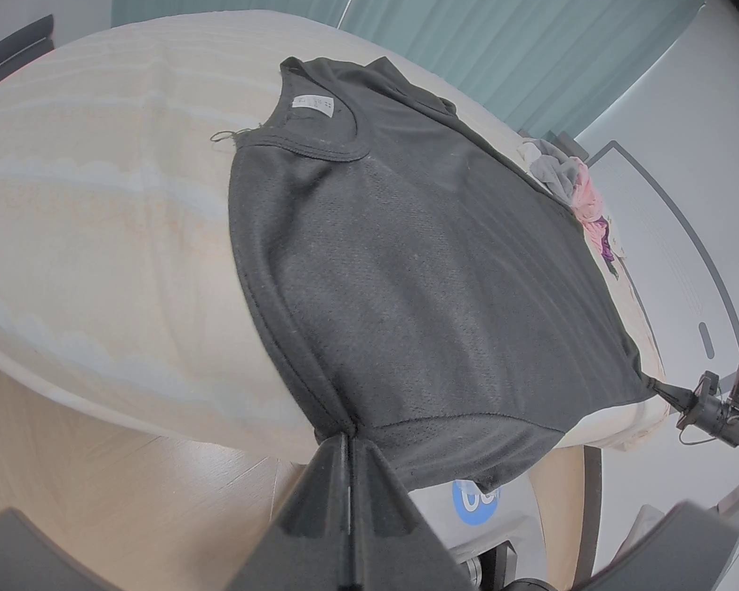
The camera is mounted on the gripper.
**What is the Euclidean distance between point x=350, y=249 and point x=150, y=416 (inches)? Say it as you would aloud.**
Four inches.

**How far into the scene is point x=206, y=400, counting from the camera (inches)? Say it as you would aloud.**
Three inches.

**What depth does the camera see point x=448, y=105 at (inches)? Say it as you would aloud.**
Thirteen inches.

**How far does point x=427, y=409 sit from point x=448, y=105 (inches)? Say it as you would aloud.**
Seventeen inches.

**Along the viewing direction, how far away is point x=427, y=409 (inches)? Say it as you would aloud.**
Three inches.

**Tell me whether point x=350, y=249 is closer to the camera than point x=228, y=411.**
No.

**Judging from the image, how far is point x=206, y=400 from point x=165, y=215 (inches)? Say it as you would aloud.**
Three inches.

